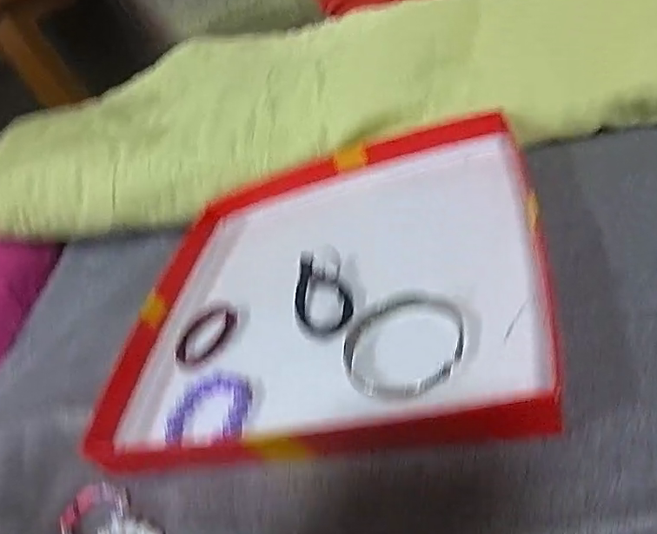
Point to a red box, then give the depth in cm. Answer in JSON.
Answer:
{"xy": [392, 428], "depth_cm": 20.8}

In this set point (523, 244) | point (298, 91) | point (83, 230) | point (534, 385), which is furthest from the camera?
point (83, 230)

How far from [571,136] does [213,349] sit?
302mm

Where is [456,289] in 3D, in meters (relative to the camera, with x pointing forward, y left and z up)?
(0.282, -0.068, -0.010)

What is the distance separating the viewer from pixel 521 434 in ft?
0.645

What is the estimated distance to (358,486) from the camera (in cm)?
21.4

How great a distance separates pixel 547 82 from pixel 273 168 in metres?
0.232

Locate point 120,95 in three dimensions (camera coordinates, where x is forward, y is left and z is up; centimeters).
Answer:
(68.9, 28.0, 25.9)

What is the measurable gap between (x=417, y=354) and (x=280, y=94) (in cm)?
31.1

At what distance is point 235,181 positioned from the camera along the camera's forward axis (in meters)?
0.461

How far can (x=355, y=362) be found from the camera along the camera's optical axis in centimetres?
26.9

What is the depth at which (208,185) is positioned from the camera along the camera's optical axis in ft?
1.530

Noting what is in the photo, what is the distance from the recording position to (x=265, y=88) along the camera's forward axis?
493mm

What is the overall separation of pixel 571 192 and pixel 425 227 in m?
0.099

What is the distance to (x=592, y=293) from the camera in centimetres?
24.8

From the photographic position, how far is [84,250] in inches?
23.19

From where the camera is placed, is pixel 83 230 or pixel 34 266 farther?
pixel 34 266

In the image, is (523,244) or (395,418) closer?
(395,418)
